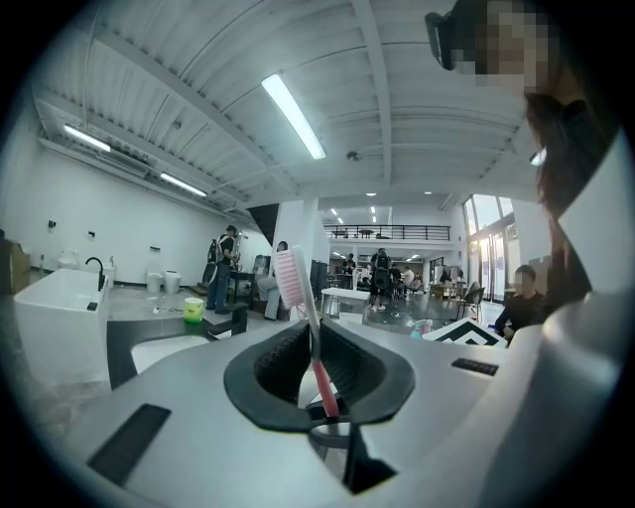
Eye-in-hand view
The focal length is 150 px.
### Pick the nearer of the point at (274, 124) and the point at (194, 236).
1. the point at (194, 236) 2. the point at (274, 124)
2

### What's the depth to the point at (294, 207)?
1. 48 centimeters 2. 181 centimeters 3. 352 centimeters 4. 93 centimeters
3

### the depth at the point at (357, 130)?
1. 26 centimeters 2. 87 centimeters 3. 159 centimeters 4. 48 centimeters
3

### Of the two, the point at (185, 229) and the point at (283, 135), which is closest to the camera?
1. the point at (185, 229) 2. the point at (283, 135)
2

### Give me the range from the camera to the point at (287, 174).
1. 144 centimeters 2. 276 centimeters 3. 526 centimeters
2

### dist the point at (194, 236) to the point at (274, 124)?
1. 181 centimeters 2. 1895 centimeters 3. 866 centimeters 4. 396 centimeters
4

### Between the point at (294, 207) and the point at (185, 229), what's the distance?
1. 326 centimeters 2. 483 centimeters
1

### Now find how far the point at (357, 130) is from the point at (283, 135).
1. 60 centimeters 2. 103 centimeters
2

